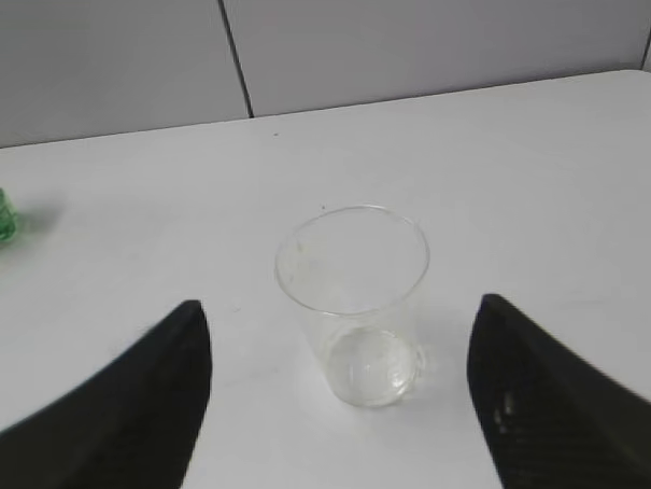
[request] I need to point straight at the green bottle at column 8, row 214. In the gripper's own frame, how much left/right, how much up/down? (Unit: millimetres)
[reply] left: 268; down: 94
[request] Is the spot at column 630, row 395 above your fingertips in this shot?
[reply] no
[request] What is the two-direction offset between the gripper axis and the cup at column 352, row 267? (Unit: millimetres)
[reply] right: 9; down: 70
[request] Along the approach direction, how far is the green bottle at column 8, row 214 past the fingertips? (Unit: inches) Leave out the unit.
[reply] 12.3
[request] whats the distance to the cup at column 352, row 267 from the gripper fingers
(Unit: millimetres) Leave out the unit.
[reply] 181
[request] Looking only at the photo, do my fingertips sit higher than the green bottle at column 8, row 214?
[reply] no
